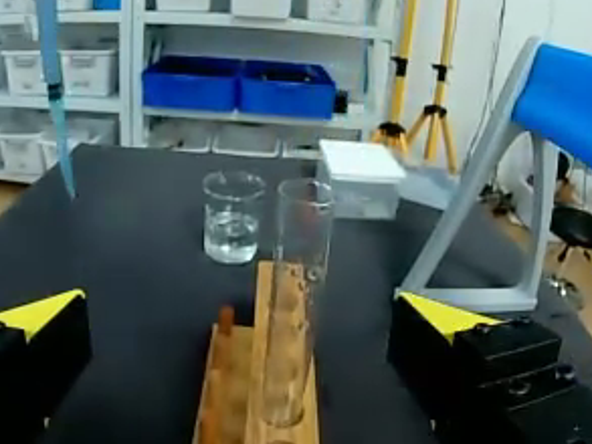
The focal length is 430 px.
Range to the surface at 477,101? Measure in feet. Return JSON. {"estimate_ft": 7.9}
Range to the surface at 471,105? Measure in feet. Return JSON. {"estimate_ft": 7.9}
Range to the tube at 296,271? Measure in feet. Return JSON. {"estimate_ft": 0.5}
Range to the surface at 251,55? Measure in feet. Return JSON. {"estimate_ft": 7.3}
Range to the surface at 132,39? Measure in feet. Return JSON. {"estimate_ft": 5.3}
